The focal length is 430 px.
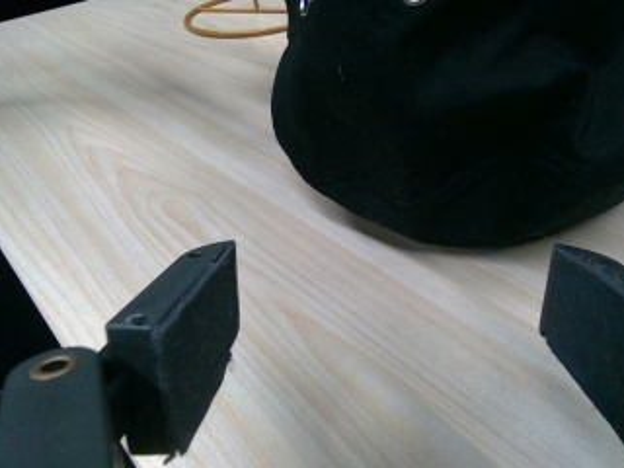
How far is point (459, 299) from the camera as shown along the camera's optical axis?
0.157 metres

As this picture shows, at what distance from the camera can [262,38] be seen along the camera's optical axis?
408 mm

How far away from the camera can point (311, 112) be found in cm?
15.8

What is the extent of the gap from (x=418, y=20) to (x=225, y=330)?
0.098 metres

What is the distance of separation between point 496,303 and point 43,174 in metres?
0.265

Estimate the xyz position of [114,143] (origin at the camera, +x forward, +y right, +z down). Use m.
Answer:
(0.287, -0.128, -0.059)

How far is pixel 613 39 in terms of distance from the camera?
0.121 m

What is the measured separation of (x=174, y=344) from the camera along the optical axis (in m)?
0.067

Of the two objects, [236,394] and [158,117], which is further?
[158,117]

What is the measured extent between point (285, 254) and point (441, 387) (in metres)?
0.087

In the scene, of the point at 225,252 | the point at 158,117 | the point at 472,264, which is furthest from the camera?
the point at 158,117

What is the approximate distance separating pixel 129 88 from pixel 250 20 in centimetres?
17.0

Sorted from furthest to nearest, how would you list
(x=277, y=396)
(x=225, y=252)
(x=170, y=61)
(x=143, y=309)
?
(x=170, y=61) > (x=277, y=396) > (x=225, y=252) > (x=143, y=309)

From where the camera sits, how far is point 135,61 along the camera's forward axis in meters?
0.399

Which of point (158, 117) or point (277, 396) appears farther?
point (158, 117)

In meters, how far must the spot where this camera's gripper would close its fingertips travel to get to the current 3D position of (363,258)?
0.069

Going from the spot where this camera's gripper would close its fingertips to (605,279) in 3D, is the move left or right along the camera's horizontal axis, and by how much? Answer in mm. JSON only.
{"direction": "right", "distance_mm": 37}

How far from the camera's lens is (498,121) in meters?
0.131

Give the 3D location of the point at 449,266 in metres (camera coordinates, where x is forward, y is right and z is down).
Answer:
(0.170, 0.057, 0.013)

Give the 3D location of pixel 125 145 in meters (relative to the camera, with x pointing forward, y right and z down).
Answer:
(0.282, -0.119, -0.057)

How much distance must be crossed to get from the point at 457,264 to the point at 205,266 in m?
0.119

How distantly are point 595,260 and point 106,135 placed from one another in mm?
299

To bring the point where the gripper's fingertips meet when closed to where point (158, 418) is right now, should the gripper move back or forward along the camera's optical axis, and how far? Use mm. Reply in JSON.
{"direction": "back", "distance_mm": 45}

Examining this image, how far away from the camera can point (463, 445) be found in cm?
12.0

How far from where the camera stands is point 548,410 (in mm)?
123

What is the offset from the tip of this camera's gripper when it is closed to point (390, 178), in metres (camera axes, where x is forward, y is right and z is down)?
(0.042, 0.011, -0.027)
